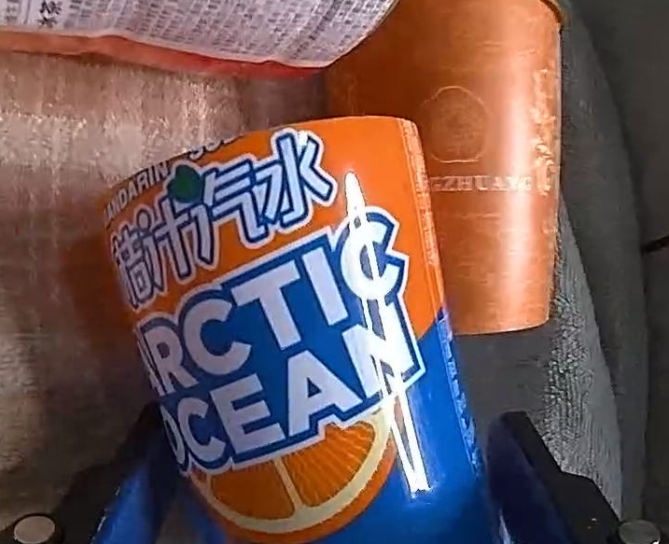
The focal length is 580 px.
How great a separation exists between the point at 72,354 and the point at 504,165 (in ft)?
0.29

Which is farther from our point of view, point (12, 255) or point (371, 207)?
point (12, 255)

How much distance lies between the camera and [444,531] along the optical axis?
79 millimetres

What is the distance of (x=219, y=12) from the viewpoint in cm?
7.3

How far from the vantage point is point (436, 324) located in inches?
3.29

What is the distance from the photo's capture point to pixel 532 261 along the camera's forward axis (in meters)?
0.11

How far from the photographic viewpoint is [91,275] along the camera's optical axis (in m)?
0.11

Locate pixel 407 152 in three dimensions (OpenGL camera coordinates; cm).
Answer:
(1.1, 1.8, -8.3)

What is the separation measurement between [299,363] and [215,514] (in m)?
0.03

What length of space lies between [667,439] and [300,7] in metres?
0.16

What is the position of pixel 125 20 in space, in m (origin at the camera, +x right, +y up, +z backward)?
(-0.028, 0.034, -0.069)

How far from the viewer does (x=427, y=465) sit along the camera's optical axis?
0.256 ft

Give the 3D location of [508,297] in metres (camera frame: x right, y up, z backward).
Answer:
(0.033, -0.005, -0.105)

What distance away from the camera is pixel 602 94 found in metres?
0.16

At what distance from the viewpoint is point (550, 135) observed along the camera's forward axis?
0.11 metres

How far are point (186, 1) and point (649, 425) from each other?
173mm

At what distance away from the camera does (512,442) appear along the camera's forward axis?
0.10 m

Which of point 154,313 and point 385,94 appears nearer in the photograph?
point 154,313

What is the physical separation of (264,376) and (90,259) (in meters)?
0.06

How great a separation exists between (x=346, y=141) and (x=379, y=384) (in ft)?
0.11

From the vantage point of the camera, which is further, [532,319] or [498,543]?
[532,319]
